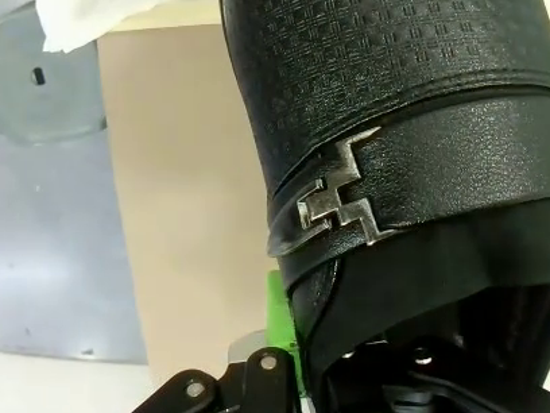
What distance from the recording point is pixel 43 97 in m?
0.845

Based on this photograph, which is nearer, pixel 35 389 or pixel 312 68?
pixel 312 68

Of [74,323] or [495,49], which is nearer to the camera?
[495,49]

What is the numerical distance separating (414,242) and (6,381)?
2.149m

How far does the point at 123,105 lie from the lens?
36.8cm

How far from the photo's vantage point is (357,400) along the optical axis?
9.6cm

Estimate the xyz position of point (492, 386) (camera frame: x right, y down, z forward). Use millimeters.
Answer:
(46, 38, 92)

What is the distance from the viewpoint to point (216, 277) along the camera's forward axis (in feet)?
1.451

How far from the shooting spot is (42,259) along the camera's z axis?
1501 mm

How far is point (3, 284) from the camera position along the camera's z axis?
1.552 meters

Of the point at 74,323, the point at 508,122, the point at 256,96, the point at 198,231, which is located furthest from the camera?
the point at 74,323

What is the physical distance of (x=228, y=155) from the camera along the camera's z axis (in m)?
0.390

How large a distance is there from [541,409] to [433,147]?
5.7 centimetres

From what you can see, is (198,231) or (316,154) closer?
(316,154)

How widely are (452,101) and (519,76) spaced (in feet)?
0.060

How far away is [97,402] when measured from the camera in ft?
5.892

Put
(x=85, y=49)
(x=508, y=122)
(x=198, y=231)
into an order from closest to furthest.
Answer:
(x=508, y=122) → (x=198, y=231) → (x=85, y=49)

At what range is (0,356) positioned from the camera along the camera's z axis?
1691mm

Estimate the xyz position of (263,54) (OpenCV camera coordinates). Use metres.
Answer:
(-0.002, -0.036, 0.113)

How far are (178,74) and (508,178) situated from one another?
30.9 centimetres

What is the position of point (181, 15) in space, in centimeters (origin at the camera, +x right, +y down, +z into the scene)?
(-4.6, -9.6, 23.1)

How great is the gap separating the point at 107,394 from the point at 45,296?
1.638ft

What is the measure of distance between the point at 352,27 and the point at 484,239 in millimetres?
52
